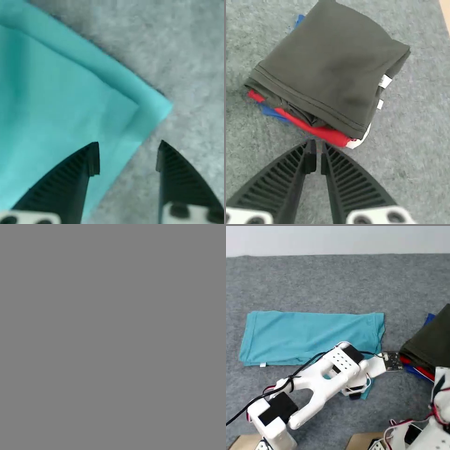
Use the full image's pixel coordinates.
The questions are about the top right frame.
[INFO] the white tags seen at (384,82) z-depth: 0.268 meters
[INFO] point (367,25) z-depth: 0.287 meters
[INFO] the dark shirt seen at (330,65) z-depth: 0.262 meters
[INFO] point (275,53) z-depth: 0.254 meters
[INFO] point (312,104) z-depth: 0.250 meters
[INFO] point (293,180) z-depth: 0.097 meters
